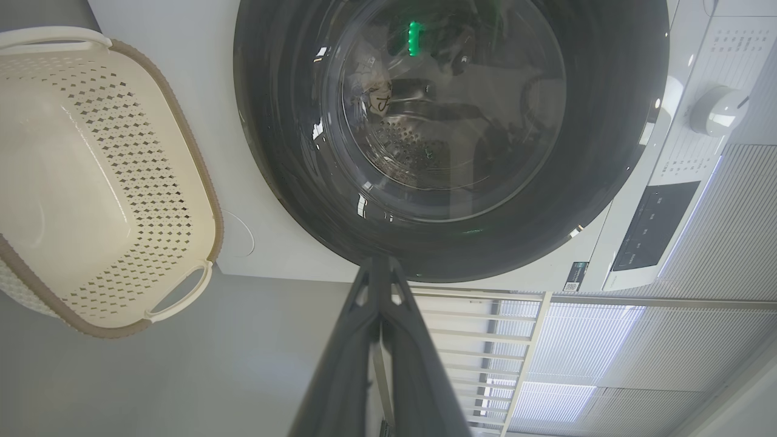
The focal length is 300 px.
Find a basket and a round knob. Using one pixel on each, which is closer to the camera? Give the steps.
Basket: at (111, 228), depth ≈ 41.9 cm
Round knob: at (719, 113), depth ≈ 30.6 cm
Depths: 30.6 < 41.9
Closer: round knob
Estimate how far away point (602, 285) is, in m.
0.49
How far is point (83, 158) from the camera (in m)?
0.38
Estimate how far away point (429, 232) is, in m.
0.45
